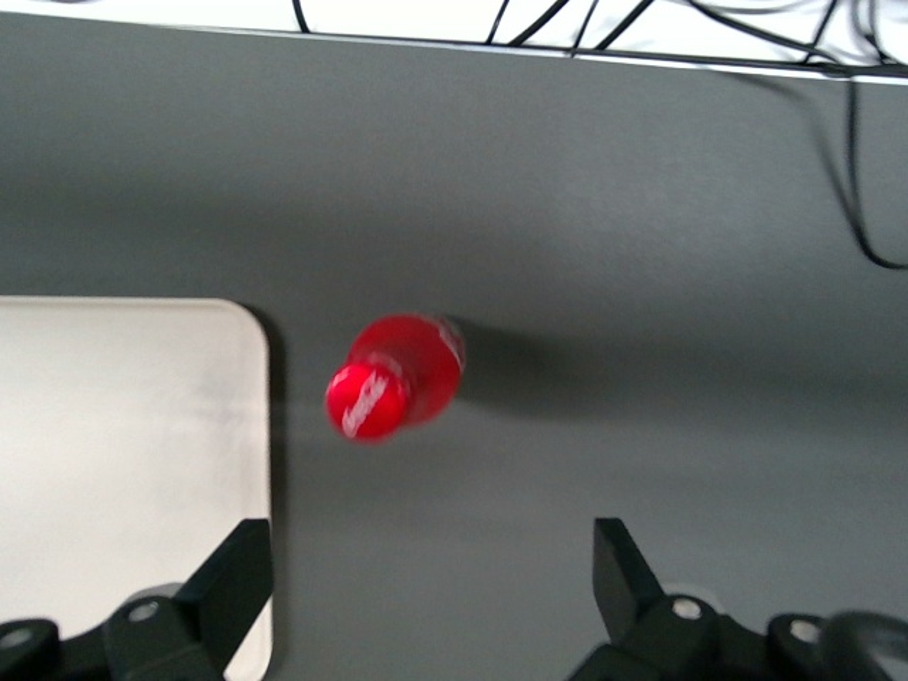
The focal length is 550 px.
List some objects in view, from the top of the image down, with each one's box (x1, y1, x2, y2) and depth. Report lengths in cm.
white tray: [0, 297, 272, 681], 35.1 cm
red plastic bottle: [325, 315, 465, 441], 20.6 cm

